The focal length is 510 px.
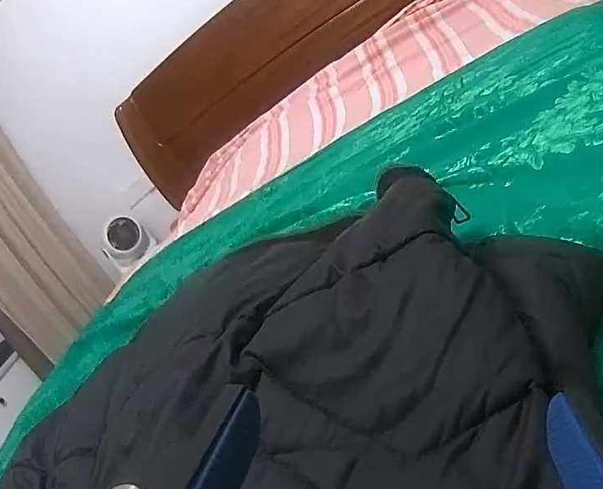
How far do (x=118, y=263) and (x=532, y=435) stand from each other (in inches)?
96.46

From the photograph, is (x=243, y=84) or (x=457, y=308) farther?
(x=243, y=84)

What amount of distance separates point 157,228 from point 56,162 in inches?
28.06

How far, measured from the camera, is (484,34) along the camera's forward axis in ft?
3.819

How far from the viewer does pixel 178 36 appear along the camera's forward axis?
79.89 inches

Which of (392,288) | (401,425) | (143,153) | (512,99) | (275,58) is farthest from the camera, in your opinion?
(143,153)

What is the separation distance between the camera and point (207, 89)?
200.3 centimetres

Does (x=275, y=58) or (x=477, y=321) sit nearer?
(x=477, y=321)

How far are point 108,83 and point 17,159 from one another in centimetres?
83.4

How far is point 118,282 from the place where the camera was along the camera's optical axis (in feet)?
9.068

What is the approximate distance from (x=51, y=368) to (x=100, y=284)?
22.95 inches

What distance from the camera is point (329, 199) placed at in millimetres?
718

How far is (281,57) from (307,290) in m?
1.767

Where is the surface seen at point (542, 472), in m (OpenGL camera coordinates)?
(0.066, -0.066, -0.123)

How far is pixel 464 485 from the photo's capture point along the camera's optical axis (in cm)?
12.9

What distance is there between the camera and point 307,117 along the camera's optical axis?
1.521 meters

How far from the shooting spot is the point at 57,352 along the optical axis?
2323 millimetres

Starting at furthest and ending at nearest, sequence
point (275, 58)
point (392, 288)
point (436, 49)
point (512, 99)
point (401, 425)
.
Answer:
point (275, 58)
point (436, 49)
point (512, 99)
point (392, 288)
point (401, 425)

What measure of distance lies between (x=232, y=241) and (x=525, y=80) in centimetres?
54.6

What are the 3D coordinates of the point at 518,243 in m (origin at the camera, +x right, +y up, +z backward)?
(0.110, 0.001, -0.244)

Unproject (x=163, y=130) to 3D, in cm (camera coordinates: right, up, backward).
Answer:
(-61.2, 49.1, -214.9)

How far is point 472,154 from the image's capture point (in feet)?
1.637

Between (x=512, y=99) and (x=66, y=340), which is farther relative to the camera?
(x=66, y=340)
